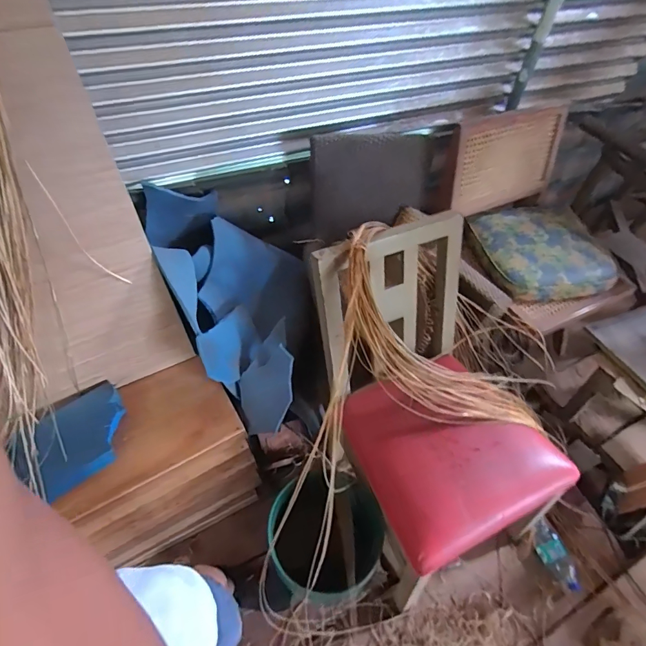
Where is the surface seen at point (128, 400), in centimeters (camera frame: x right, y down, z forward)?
(-56.0, 22.4, 116.4)

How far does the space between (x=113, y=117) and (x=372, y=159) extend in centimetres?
71.7

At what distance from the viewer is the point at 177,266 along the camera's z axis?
118.2cm

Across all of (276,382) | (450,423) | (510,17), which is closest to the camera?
(450,423)

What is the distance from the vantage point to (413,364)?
0.932 meters

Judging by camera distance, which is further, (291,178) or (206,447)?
(291,178)

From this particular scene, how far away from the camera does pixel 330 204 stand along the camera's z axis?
4.527ft

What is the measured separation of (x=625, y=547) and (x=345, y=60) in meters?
1.679

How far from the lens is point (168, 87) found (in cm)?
104.8

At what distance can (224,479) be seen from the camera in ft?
3.813

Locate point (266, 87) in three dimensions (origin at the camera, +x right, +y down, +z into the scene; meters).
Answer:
(-0.156, -0.653, 1.143)

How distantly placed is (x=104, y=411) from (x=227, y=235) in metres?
0.614

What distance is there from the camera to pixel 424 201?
5.180 ft

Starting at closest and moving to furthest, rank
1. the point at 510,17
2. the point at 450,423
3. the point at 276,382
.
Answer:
the point at 450,423 → the point at 276,382 → the point at 510,17

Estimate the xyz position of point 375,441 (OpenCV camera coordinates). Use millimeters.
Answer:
(134, 301, 1019)

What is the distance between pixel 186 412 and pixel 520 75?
5.254ft

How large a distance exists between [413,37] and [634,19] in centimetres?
97.8

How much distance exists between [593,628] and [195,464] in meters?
1.168

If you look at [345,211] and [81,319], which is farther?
[345,211]

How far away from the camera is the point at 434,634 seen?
1074 millimetres

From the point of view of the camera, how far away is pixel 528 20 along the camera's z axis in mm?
1309

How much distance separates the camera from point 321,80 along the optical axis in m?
1.173

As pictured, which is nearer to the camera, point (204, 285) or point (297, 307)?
point (204, 285)
